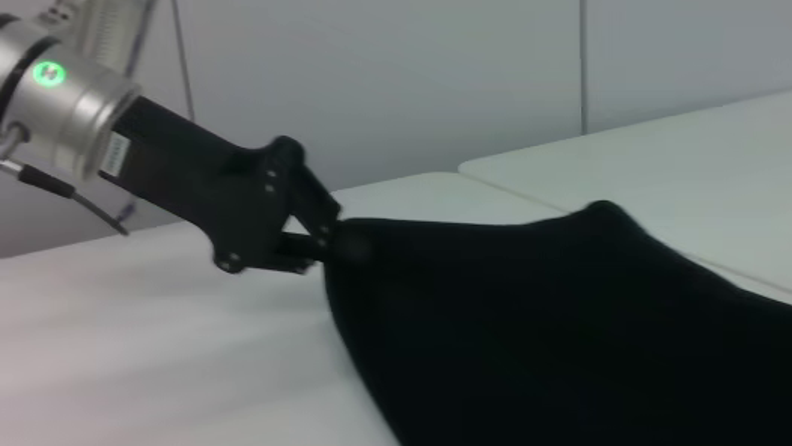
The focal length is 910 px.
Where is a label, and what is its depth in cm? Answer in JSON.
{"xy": [118, 145], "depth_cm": 45.7}
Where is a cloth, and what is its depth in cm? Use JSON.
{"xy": [569, 378], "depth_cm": 43.4}
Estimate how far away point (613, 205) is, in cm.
67.3
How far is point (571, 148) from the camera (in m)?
0.90
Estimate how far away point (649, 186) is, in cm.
75.2
